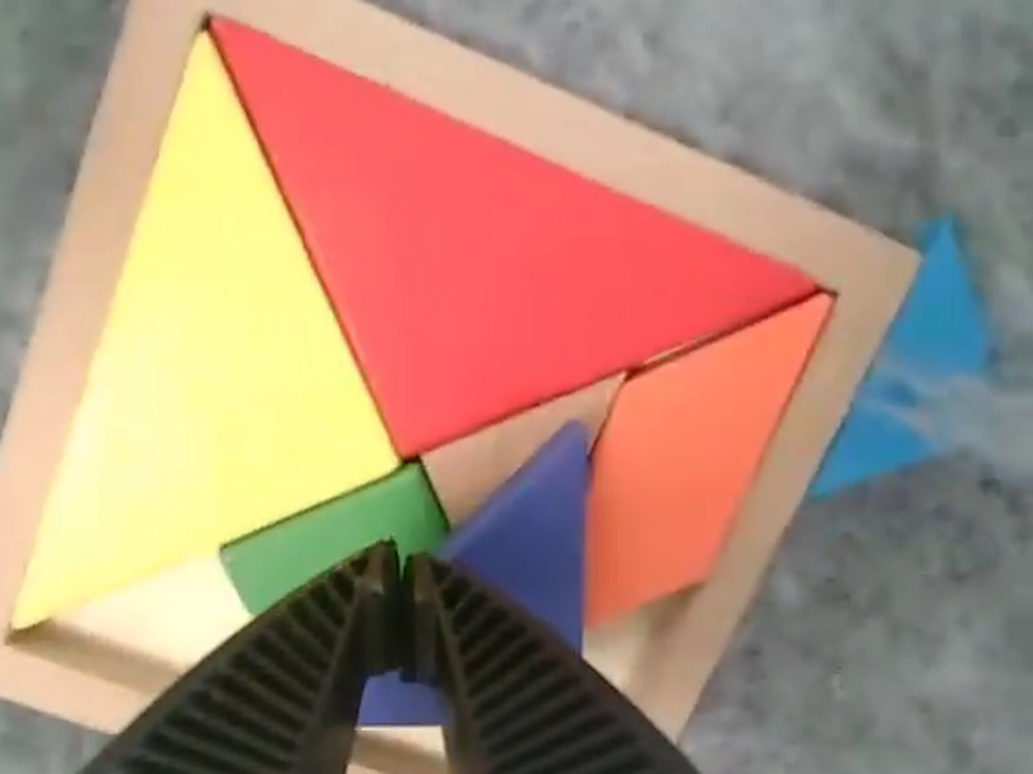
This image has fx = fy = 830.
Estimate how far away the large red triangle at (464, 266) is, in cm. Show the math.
Actual size ≈ 4.7 cm
Edges: (391, 434), (518, 147)
Size in the image = √((518 - 391)² + (434 - 147)²) = 314 px
Depth = focal length · actual size / size in the image = 830 · 4.7 / 314 = 12.4 cm
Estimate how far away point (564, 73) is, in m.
0.13
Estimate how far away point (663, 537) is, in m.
0.13
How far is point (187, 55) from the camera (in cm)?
11.8
